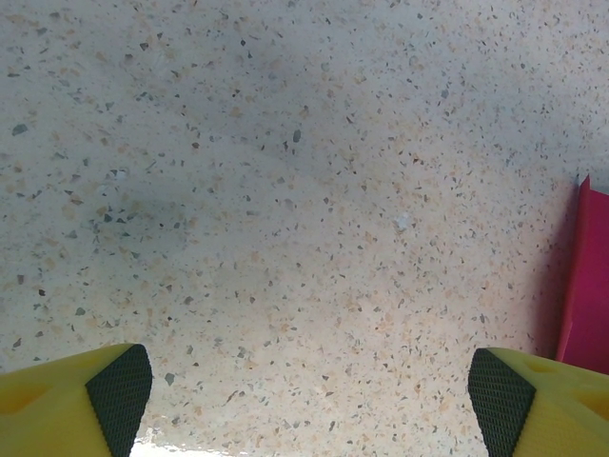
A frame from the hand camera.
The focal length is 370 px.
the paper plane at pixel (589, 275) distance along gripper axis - 11.6 cm
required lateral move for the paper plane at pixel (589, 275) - Right
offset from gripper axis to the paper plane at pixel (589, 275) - Right: 16.5 cm and down: 5.1 cm
